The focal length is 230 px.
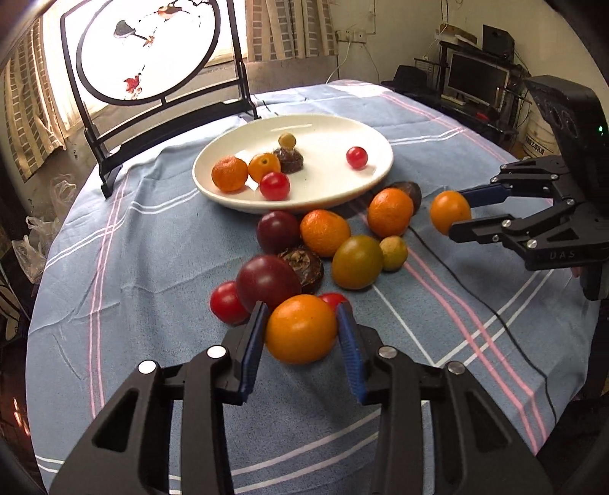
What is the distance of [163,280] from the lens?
192 millimetres

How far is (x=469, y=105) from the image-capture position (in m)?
0.794

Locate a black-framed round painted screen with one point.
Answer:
(149, 50)

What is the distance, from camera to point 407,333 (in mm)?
146

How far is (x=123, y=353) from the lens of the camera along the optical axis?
0.143 m

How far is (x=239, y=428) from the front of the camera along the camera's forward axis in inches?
4.42

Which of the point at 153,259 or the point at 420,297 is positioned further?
the point at 153,259

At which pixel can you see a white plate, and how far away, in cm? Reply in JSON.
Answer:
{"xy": [343, 194], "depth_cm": 20.0}

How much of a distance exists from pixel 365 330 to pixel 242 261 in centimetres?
13.4

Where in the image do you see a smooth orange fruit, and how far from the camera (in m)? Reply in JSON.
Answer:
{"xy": [301, 329], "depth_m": 0.104}

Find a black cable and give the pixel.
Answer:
(504, 324)

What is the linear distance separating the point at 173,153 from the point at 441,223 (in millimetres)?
456

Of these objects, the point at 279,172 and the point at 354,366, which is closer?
the point at 354,366

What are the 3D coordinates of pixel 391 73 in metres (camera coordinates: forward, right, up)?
(1.081, 0.566, 1.112)

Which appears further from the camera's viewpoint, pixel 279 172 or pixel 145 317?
pixel 279 172

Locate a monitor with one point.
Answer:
(476, 78)

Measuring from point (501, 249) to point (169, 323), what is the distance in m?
0.330

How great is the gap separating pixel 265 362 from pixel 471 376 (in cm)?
12.4

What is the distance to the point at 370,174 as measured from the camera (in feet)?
0.859

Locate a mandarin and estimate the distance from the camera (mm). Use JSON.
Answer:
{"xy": [229, 173], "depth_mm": 241}

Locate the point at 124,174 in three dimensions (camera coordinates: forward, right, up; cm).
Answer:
(36.7, -36.9, 15.8)

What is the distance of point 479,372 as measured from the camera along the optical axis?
113mm

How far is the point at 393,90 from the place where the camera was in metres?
1.052
